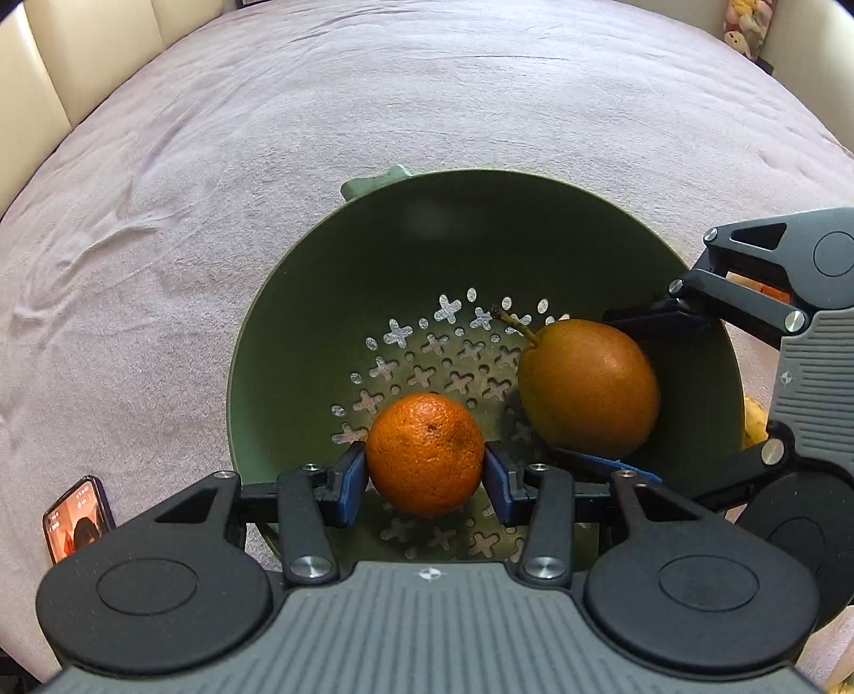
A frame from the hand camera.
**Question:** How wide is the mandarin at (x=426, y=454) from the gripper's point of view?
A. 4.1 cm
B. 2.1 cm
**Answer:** A.

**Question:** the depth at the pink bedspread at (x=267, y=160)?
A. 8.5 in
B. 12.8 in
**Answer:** B.

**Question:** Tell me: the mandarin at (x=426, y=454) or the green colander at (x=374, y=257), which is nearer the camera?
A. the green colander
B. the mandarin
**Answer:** B.

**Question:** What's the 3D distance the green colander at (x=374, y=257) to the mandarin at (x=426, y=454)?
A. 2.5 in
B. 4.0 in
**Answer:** B.

